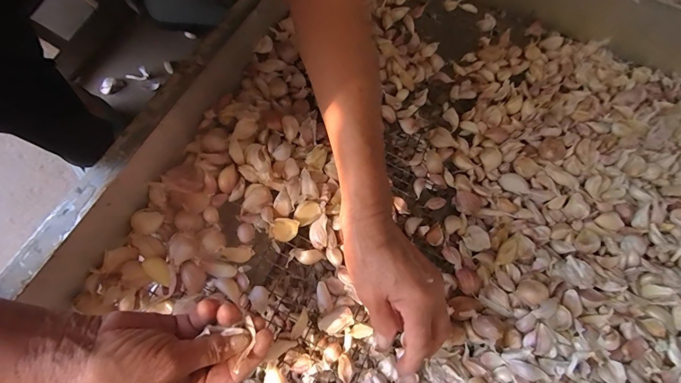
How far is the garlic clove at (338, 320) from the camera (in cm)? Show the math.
Opposite edges: (319, 329), (351, 311)
Real span ≈ 3.7 cm
Span in the image = √((351 - 319)² + (329 - 311)²) = 37 px
Focal length ≈ 340 px
Depth = focal length × real span / span in the image = 340 × 3.7 / 37 = 34.0 cm
